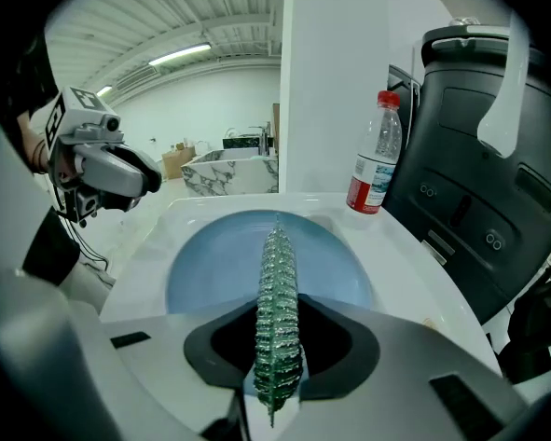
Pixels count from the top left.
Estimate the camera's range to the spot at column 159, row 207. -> about 218.9 cm
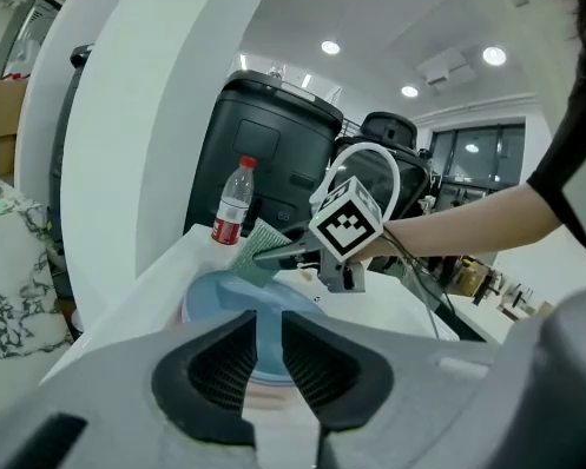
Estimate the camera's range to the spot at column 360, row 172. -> about 86.8 cm
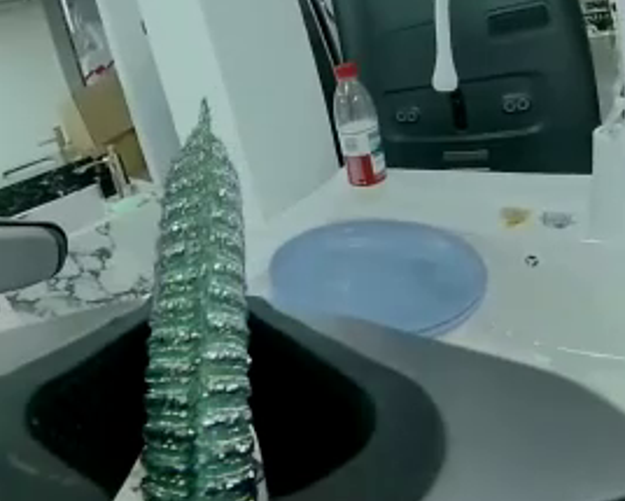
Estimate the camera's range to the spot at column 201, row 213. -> about 7.8 cm
